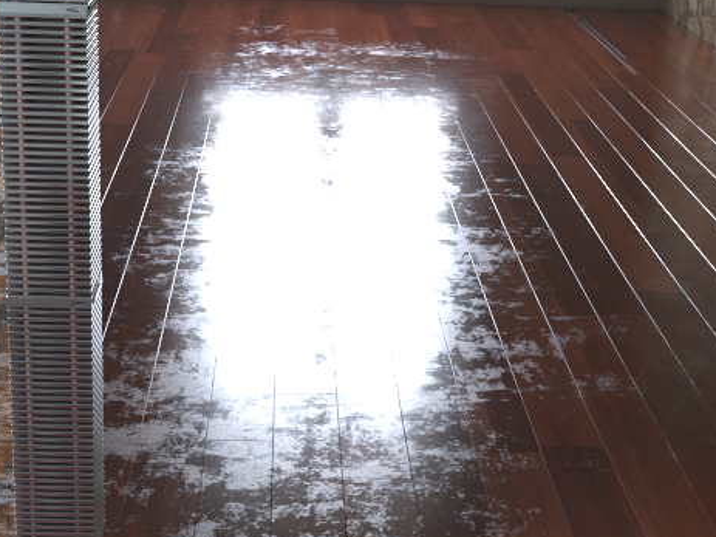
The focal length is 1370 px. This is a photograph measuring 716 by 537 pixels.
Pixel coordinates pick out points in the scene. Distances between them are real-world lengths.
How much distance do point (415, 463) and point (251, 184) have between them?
196cm

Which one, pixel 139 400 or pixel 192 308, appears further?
pixel 192 308

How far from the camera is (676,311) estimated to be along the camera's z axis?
3.76 m

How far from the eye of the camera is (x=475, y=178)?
4.85 meters

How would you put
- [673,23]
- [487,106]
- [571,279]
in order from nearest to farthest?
[571,279] < [487,106] < [673,23]

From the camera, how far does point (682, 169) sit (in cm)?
507

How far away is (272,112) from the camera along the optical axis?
5.61 meters

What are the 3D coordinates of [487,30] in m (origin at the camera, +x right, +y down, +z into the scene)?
(0.72, -1.32, 7.52)

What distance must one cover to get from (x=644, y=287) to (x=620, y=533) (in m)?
1.36

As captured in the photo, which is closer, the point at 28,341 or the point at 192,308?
the point at 28,341

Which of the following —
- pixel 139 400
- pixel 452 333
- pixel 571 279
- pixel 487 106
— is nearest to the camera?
pixel 139 400

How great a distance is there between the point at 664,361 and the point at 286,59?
355 cm

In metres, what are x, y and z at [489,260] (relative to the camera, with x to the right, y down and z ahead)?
(0.39, -0.02, 4.07)

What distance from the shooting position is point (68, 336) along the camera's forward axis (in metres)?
1.85

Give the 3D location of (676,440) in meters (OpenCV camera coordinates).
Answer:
(0.70, 0.37, 3.05)

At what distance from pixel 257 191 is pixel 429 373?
1476 millimetres

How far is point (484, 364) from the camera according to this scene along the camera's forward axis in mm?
3378

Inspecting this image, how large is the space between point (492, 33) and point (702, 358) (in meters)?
4.24

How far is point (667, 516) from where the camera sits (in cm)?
275

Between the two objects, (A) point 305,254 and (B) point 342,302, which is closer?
(B) point 342,302

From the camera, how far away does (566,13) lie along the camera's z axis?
26.7 feet

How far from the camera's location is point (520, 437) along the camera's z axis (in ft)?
9.95

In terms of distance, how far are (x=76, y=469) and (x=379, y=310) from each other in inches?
71.6
